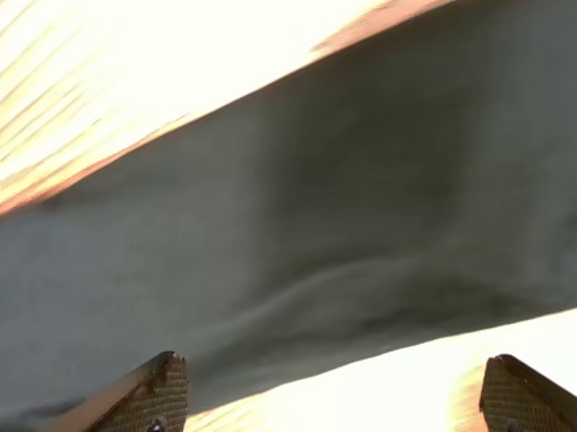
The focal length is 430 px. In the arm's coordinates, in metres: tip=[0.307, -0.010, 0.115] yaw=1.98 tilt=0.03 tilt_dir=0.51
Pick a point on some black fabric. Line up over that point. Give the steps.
Black fabric: pixel (372, 215)
Spot straight below the gripper: (335, 179)
Error right in the picture ≈ 0.018 m
Error up in the picture ≈ -0.019 m
Picture right, in the arm's axes = (cos(yaw), sin(yaw)) = (cos(1.98), sin(1.98)) = (-0.398, 0.917)
Picture up, in the arm's axes = (-sin(yaw), cos(yaw)) = (-0.917, -0.398)
Move = error right × picture right + error up × picture up = 0.018 × (-0.398, 0.917) + (-0.019) × (-0.917, -0.398) = (0.010, 0.024) m
Target = tip + move = (0.307, -0.010) + (0.010, 0.024) = (0.317, 0.014) m
Length of the move = √(0.010² + 0.024²) = 0.026 m
Lined up to begin with (within 0.02 m)? 0.026 ≥ 0.02, so no
